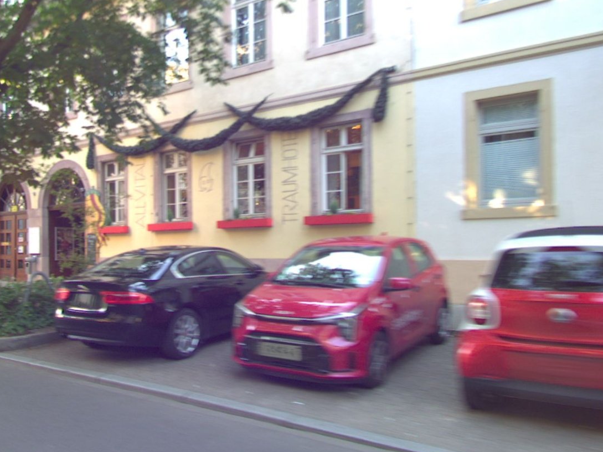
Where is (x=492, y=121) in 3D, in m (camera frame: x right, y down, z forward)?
(3.40, -1.83, 10.77)

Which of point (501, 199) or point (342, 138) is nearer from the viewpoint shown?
point (501, 199)

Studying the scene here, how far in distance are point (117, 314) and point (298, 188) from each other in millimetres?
6711

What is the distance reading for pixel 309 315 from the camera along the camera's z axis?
17.9 ft

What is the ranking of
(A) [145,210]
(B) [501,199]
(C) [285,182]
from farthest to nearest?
(A) [145,210], (C) [285,182], (B) [501,199]

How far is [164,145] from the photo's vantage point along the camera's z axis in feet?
47.2

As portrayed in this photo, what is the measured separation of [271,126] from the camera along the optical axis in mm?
12493

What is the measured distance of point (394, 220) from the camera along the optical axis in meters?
11.3

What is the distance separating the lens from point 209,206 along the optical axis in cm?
1362

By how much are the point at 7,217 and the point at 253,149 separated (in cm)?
1073

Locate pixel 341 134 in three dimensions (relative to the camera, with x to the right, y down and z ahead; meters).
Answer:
(0.87, -2.03, 12.87)

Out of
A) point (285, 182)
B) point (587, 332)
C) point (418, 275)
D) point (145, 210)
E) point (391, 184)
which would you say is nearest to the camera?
point (587, 332)

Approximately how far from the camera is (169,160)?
14990mm

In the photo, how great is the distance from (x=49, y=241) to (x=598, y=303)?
1662 centimetres

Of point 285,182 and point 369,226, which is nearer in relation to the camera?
point 369,226

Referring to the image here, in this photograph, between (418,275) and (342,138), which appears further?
(342,138)

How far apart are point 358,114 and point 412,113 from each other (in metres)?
1.12

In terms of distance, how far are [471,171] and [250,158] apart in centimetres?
501

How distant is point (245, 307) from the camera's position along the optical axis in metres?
5.99

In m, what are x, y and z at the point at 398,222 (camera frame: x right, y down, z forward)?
(1.86, -0.06, 11.30)

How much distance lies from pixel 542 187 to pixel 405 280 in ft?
17.1

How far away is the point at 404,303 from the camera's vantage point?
635cm

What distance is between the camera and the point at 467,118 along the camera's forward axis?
1075 cm
